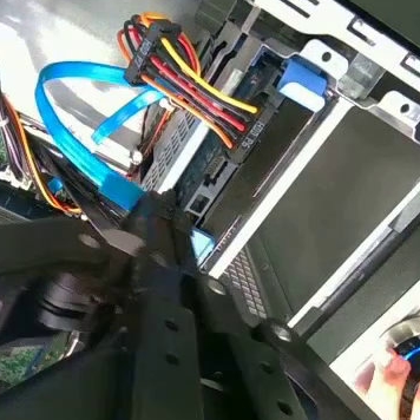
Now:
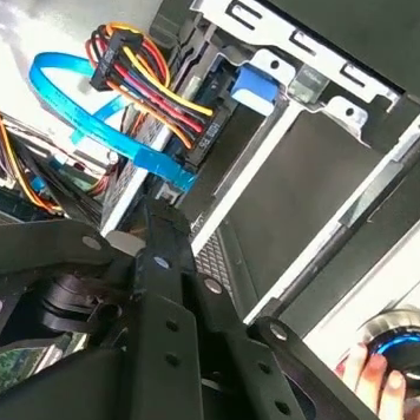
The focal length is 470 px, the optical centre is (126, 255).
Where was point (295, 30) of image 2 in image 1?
[354, 17]
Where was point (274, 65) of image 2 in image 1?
[325, 57]
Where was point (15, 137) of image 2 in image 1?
[33, 136]
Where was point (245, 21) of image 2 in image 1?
[300, 8]
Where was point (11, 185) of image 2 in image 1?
[26, 187]
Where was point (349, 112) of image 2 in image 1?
[404, 109]
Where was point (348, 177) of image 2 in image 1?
[392, 179]
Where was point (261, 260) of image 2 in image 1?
[291, 265]
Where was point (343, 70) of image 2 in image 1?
[404, 62]
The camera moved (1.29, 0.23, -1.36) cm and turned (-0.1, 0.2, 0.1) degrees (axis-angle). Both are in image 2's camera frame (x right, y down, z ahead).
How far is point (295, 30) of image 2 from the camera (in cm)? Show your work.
In image 1: (354, 17)
Lens distortion: small
Without the rotation = (354, 17) rotated by (0.1, -0.2, -0.1) degrees = (352, 16)
Disparity in x = 352 − 295 = 57 px
Pixels from centre = 352 − 126 = 226 px
Depth = (focal length × move right − pixels from centre × move ahead) ÷ disparity = (470 × 1.29 − 226 × (-1.36)) ÷ 57 = (606.3 − (-307.36)) ÷ 57 = 913.66 ÷ 57 = 16.0 cm
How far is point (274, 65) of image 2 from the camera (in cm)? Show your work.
In image 1: (325, 57)
Lens distortion: small
Without the rotation = (325, 57) rotated by (0.1, -0.2, -0.1) degrees = (323, 56)
Disparity in x = 323 − 274 = 49 px
Pixels from centre = 323 − 126 = 197 px
Depth = (focal length × move right − pixels from centre × move ahead) ÷ disparity = (470 × 1.29 − 197 × (-1.36)) ÷ 49 = (606.3 − (-267.92)) ÷ 49 = 874.22 ÷ 49 = 17.8 cm
